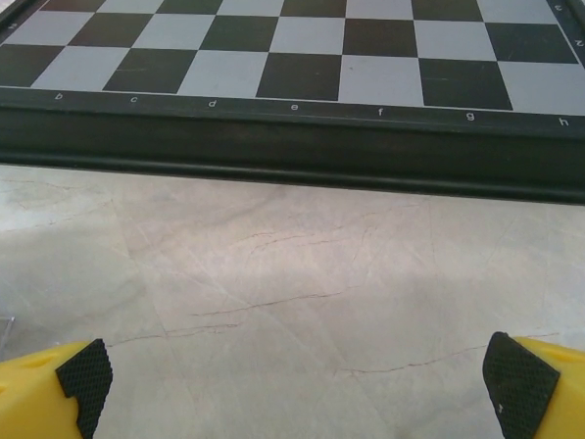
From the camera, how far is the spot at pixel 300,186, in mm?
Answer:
204 mm
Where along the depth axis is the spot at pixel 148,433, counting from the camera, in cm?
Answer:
13.7 cm
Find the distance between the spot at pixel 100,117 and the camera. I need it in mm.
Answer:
188 mm
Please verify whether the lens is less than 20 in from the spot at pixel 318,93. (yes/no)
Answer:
yes
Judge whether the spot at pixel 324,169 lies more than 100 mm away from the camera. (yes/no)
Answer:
yes
